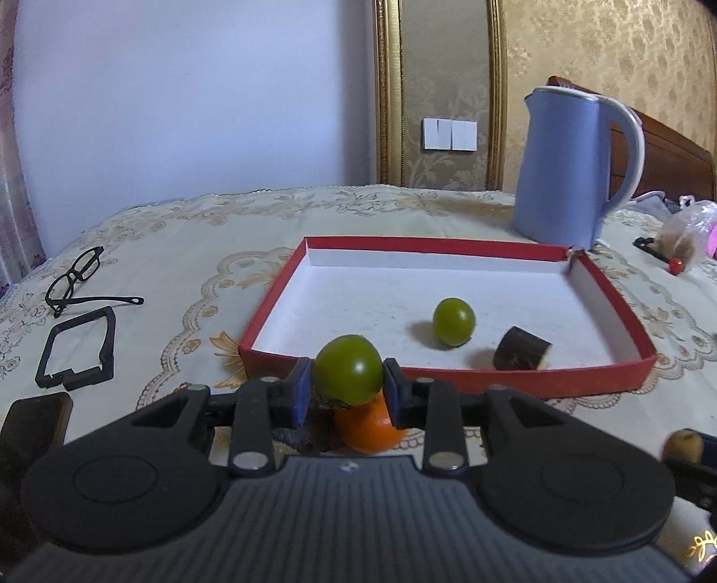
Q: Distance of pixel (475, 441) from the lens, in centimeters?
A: 17.4 centimeters
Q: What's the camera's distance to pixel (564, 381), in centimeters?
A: 18.1 centimeters
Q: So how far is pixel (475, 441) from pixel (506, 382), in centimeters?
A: 4.1 centimeters
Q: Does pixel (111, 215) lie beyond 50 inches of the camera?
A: no
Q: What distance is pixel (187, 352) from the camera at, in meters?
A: 0.249 meters
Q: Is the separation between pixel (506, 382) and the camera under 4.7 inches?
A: no
